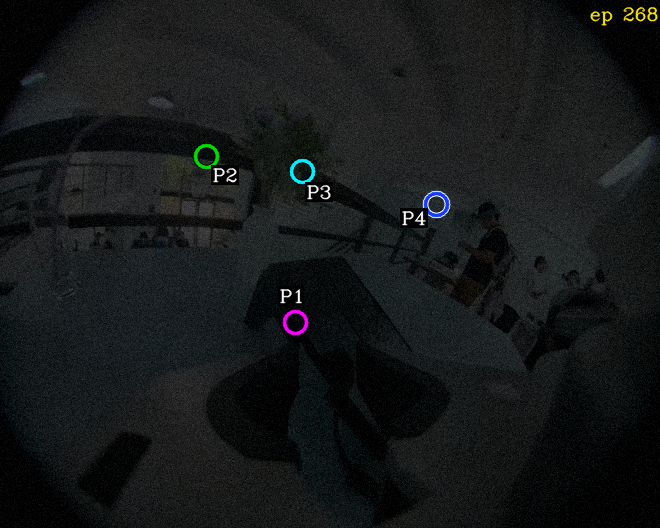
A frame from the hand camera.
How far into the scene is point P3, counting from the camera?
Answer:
244 millimeters
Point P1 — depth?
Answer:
105 millimeters
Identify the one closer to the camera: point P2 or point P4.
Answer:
point P2
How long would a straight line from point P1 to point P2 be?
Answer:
435 millimeters
